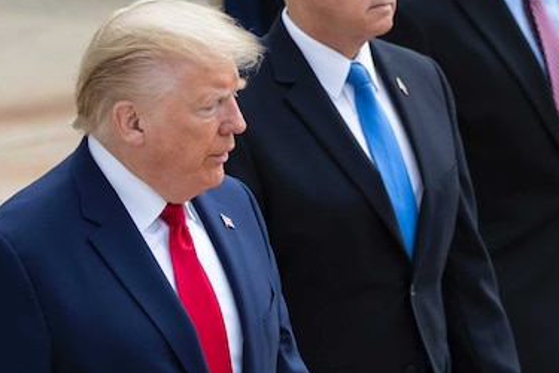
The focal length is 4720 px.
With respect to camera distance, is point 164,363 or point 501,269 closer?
point 164,363

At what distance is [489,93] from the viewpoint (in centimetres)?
1019

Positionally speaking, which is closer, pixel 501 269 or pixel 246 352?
pixel 246 352

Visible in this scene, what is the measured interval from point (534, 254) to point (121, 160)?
2811 mm

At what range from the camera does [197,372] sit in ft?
24.3

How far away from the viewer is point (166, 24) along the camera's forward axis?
744 centimetres

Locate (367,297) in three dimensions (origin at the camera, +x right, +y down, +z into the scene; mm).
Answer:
(168, 213, 9035)

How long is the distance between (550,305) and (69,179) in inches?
111

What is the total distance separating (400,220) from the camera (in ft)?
29.9

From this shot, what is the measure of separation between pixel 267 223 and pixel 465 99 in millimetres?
1354

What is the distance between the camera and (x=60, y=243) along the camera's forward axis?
7452 mm

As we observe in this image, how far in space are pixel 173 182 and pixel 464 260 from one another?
2.05 meters

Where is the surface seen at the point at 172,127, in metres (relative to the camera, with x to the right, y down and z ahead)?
(-0.17, -0.09, 7.41)

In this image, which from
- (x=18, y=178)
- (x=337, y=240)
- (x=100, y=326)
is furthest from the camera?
(x=18, y=178)

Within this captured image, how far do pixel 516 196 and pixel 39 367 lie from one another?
3.16 m

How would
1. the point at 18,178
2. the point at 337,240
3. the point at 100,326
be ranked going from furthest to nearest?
the point at 18,178
the point at 337,240
the point at 100,326

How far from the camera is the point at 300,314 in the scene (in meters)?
9.06

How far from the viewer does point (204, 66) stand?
293 inches

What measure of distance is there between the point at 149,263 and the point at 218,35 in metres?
0.38

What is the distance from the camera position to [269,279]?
788 centimetres

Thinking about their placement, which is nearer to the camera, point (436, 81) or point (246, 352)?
point (246, 352)

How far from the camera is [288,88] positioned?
29.8 ft

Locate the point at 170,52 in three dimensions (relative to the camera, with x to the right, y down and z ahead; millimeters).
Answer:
(-171, -210, 7413)
